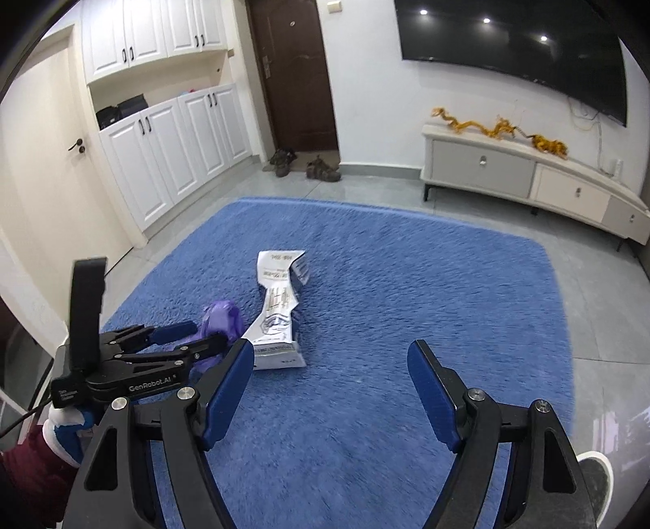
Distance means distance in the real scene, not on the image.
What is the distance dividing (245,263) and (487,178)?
1.281 m

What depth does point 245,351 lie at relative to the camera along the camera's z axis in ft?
0.340

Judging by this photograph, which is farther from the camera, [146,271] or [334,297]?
[146,271]

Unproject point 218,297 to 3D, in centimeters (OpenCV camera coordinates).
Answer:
(-13.9, 2.5, 29.1)

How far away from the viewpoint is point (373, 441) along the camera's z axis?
158 mm

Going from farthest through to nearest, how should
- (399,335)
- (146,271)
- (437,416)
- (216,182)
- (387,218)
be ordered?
(216,182)
(146,271)
(387,218)
(399,335)
(437,416)

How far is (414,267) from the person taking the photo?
285 millimetres

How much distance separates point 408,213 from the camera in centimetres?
37.0

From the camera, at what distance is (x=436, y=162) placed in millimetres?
1114

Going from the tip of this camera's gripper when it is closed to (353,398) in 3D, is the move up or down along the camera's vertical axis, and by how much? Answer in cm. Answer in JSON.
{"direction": "down", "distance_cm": 6.2}

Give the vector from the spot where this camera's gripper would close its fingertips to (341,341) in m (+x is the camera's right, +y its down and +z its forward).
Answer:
(0.009, 0.023, 0.100)

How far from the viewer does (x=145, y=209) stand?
1.432 metres

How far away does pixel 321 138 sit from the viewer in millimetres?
2177

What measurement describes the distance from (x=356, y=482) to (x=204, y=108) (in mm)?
2443

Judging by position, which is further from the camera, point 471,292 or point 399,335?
point 471,292

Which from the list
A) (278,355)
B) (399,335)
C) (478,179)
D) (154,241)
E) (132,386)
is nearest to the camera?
(132,386)

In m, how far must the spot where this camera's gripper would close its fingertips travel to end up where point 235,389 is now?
0.057

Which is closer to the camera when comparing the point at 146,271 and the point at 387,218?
the point at 387,218

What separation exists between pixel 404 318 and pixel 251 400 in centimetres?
16.2

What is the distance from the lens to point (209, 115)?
169.2 cm

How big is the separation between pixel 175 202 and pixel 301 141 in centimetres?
137.1

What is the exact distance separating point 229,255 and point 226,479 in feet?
0.964

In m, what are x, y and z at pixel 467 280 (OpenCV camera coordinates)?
(0.158, 0.004, 0.259)

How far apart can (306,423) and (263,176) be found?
7.069ft

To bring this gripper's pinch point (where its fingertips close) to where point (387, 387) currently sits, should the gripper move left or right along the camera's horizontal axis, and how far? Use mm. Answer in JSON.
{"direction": "right", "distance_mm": 46}

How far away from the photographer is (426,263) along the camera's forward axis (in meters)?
0.287

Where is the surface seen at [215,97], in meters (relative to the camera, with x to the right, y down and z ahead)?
(-1.034, -1.622, 1.659)
